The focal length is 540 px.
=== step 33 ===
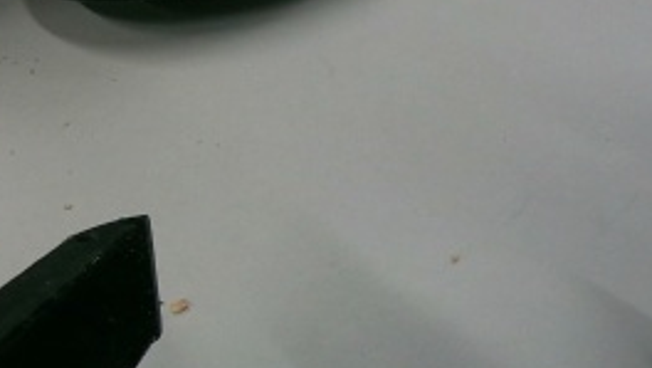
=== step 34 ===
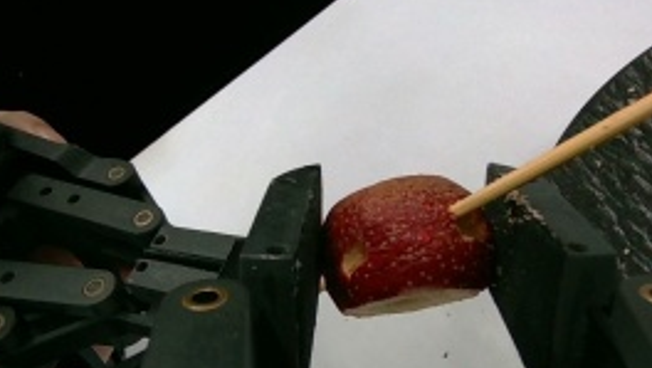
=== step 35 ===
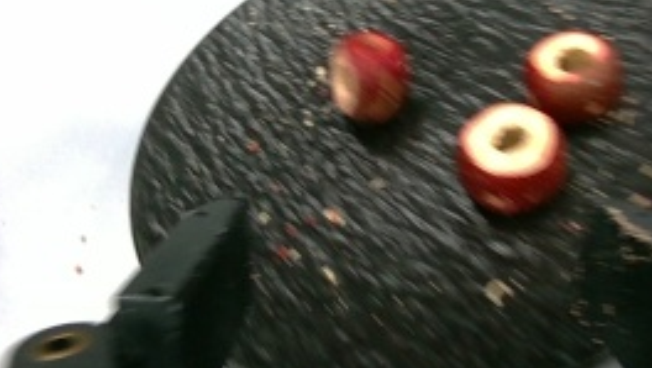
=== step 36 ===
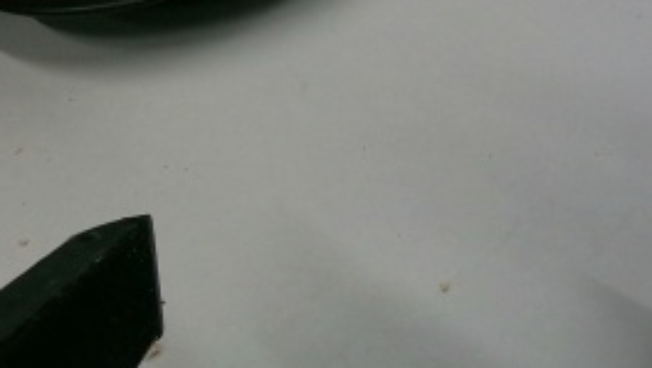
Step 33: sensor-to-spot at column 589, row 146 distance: 133 mm
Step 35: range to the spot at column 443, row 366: 128 mm
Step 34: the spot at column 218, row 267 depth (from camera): 147 mm
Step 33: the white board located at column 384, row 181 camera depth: 143 mm
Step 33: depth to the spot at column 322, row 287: 129 mm
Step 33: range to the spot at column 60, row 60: 218 mm
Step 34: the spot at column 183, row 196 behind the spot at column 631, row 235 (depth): 222 mm
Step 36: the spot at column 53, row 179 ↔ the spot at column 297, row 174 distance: 77 mm
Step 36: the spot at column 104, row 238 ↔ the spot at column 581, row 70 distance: 128 mm
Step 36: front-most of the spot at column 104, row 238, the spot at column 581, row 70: The spot at column 104, row 238
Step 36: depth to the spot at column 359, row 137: 149 mm
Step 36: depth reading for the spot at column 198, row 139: 163 mm
